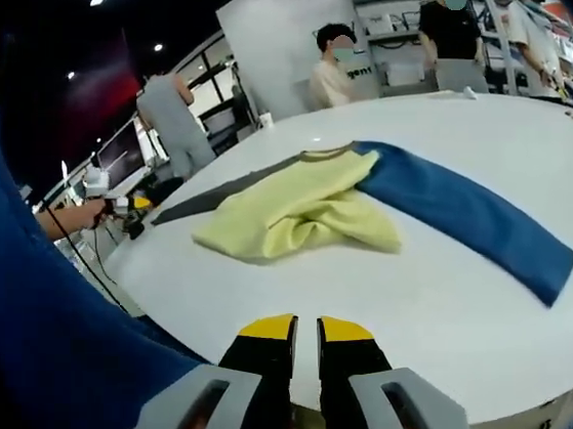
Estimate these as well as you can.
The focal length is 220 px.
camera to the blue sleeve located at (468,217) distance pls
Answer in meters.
0.176 m

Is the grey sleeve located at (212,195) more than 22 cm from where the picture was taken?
yes

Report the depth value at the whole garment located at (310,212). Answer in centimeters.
25.8 cm

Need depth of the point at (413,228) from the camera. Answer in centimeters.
20.8 cm

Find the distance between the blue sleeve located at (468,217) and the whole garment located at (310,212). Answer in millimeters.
189 mm

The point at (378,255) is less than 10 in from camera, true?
yes

